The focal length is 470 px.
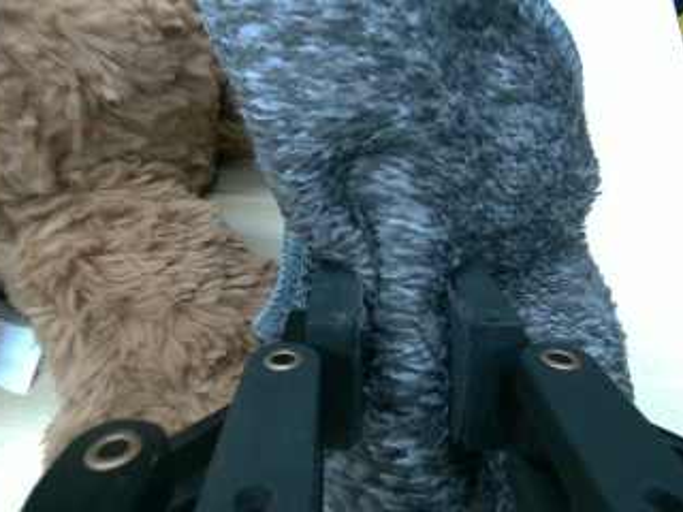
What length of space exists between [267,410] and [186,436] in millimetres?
16

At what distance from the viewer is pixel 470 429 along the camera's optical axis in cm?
7.9

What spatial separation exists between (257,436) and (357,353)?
0.98 inches

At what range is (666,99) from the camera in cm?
21.2

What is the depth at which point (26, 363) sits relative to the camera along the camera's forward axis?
6.75 inches

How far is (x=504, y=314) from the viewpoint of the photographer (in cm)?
7.6

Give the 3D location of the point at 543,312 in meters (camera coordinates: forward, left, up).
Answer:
(0.094, -0.042, -0.012)

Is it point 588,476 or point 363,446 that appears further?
point 363,446

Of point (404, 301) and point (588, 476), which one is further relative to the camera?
point (404, 301)

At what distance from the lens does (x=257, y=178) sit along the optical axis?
205mm

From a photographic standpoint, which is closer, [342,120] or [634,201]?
[342,120]

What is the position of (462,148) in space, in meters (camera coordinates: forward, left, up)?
(0.085, -0.022, 0.020)

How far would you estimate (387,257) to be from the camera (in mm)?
87

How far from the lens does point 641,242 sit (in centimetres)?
17.8

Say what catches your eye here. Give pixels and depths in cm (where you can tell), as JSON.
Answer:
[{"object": "white tag", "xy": [11, 359], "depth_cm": 17.3}, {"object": "bear", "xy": [62, 161]}]

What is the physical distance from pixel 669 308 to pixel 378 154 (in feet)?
0.469

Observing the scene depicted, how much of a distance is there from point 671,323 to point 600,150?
0.081 m

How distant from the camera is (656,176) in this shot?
0.629 feet
